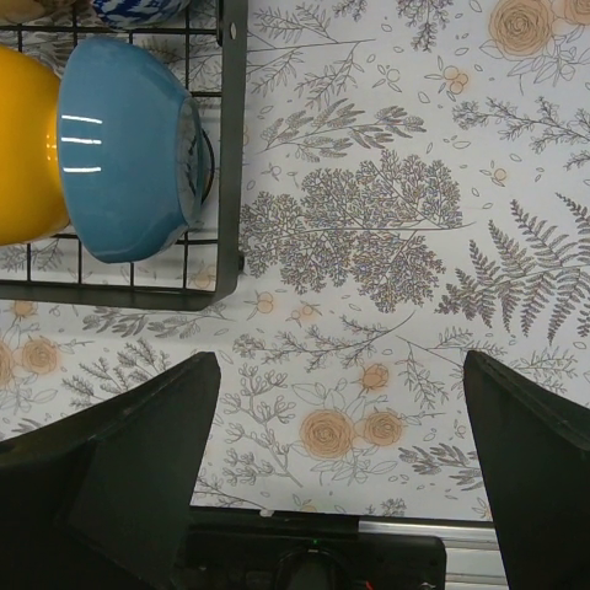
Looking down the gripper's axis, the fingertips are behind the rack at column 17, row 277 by six inches.
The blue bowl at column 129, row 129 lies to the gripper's left.
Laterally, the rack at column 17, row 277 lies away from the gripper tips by nine inches left.
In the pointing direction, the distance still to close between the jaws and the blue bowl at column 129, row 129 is five inches.
